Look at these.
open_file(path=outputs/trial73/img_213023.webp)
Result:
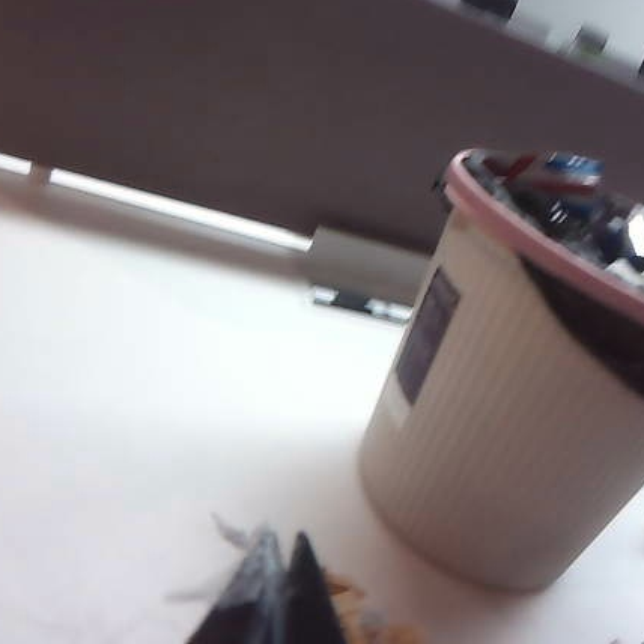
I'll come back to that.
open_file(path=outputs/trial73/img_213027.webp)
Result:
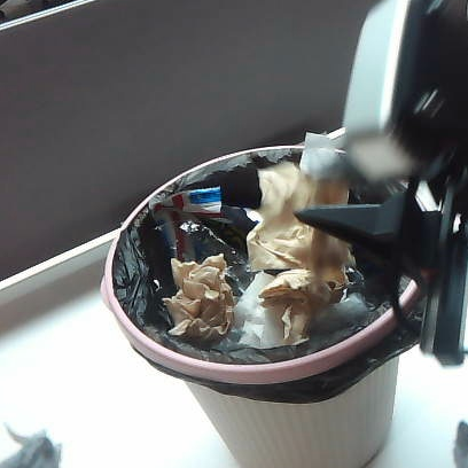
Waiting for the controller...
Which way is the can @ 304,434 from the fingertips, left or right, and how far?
right 9 mm
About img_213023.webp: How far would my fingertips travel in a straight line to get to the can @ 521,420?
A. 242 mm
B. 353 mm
B
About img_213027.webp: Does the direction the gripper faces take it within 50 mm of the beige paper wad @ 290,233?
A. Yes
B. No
B
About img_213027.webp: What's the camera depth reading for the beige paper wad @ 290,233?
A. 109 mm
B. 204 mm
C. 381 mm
C
